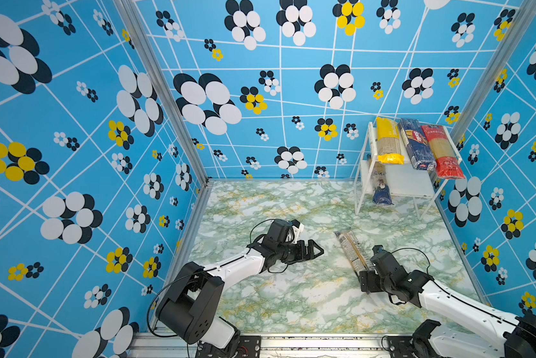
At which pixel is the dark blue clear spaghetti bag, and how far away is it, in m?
(382, 194), 0.900 m
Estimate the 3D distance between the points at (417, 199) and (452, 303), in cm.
69.6
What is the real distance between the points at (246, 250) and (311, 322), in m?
0.378
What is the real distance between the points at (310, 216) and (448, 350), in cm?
67.0
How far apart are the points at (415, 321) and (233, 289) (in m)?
0.652
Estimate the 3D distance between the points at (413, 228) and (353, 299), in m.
0.426
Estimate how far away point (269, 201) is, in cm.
114.4
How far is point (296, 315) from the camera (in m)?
0.819
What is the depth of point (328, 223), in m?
1.063
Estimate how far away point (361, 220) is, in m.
1.072
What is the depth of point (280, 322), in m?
0.805
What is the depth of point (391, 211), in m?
1.091
